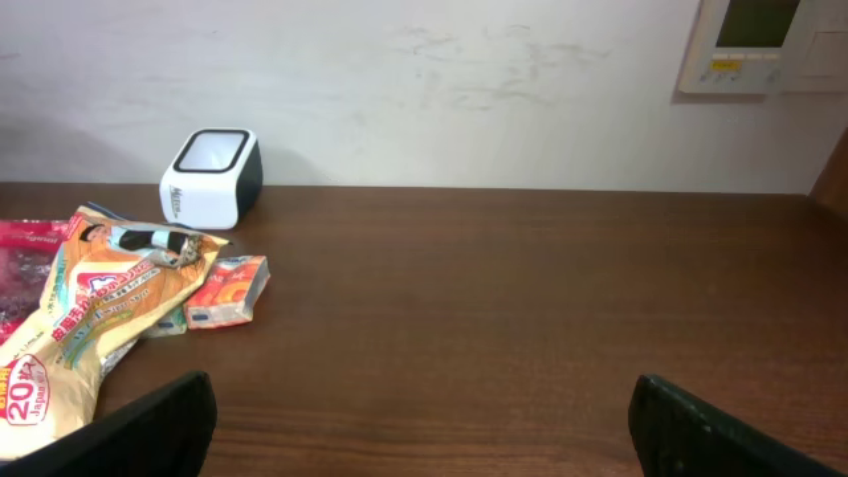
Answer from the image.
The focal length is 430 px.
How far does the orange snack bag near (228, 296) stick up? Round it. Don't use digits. three centimetres
